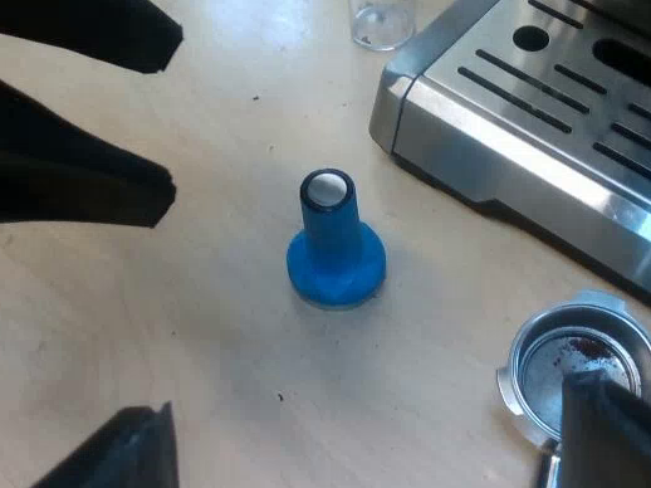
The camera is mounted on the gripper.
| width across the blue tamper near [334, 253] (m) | 0.044 |
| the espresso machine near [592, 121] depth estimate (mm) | 369 |
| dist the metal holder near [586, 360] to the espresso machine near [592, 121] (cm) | 12.1 |
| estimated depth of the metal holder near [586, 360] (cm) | 31.9 |
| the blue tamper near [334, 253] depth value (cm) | 36.2 |
